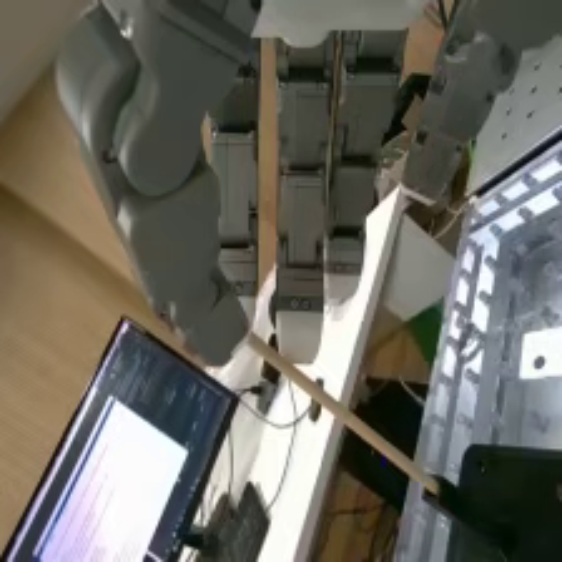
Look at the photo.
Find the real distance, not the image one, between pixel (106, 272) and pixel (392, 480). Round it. Somewhere around 2.28m.
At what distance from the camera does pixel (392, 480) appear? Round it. About 0.76m.
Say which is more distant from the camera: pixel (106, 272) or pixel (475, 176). Pixel (106, 272) is more distant.
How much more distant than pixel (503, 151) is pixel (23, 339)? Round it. 1.93m farther.
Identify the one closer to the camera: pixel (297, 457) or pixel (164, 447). The closer one is pixel (297, 457).
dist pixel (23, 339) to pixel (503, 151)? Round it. Approximately 2.74m.
